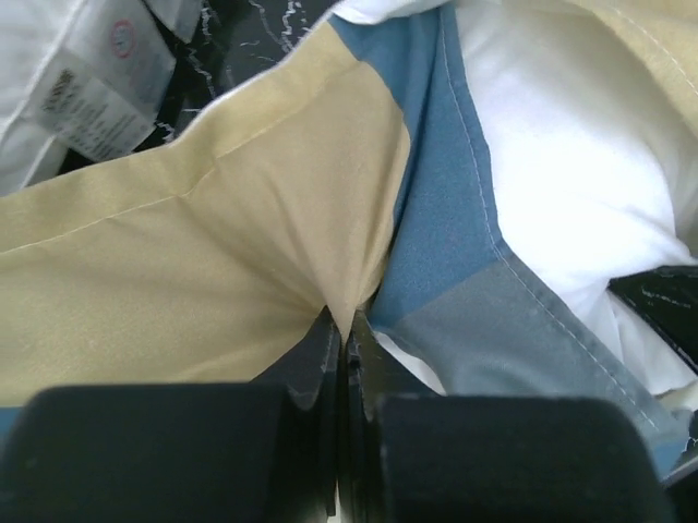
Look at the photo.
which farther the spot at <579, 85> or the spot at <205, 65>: the spot at <205, 65>
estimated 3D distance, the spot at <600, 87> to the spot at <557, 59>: 0.9 in
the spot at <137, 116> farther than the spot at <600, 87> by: 3.1 in
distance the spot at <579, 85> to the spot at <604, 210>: 2.1 in
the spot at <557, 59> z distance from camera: 7.0 in
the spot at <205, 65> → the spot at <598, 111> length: 10.9 in
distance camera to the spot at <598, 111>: 7.0 in
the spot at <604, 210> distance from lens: 7.1 in
